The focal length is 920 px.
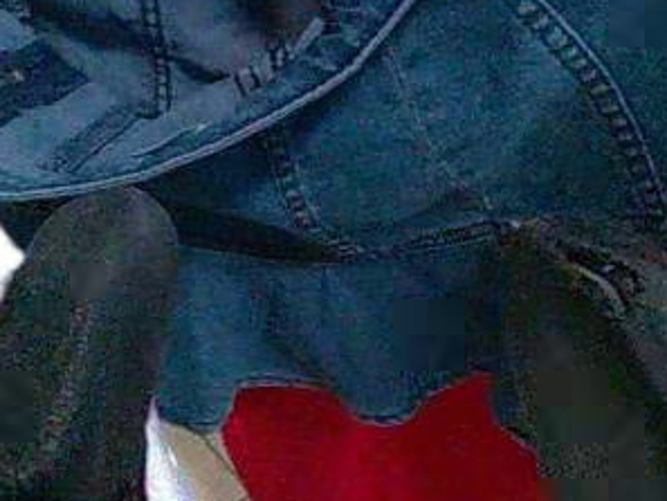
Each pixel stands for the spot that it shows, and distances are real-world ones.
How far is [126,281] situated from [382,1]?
0.209 meters

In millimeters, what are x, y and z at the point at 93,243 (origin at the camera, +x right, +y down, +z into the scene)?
(-23, -1, 85)

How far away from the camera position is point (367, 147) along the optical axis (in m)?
0.294

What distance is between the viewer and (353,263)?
0.329 meters

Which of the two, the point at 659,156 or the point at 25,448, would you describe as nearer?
the point at 25,448

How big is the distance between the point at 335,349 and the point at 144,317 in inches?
10.53

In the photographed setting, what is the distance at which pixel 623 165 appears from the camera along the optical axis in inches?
12.08

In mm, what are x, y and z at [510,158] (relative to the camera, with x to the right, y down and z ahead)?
(56, -30, 297)

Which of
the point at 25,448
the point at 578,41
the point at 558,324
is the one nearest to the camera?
the point at 25,448

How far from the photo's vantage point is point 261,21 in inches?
13.55

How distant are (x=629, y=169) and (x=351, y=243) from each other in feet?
0.311

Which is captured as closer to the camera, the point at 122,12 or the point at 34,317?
the point at 34,317

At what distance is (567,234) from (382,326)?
0.258m

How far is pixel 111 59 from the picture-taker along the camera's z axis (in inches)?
13.71

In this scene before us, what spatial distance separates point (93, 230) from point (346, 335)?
0.263m

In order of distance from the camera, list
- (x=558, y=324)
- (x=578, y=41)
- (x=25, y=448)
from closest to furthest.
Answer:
1. (x=25, y=448)
2. (x=558, y=324)
3. (x=578, y=41)

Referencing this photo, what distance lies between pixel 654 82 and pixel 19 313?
10.17 inches

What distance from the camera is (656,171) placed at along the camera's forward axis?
1.023 feet

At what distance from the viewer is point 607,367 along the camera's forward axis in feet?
0.255

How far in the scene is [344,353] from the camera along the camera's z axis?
351 millimetres

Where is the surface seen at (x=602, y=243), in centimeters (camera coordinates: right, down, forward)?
(2.4, -0.1, 8.5)

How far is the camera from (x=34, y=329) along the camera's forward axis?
0.072 m
